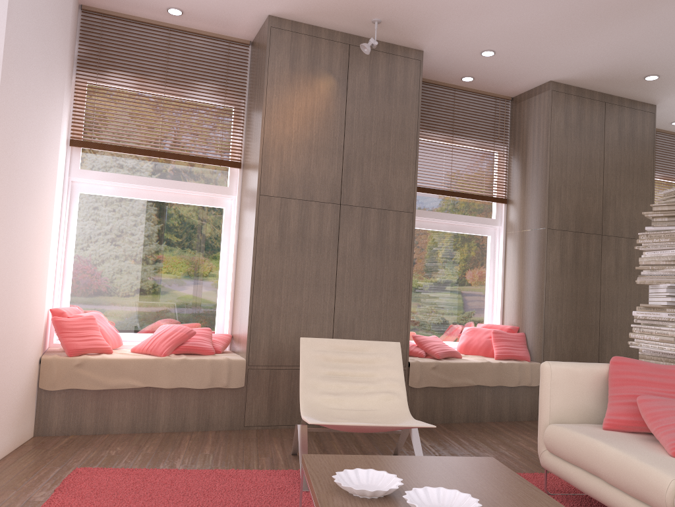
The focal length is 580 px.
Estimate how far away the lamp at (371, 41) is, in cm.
462.5
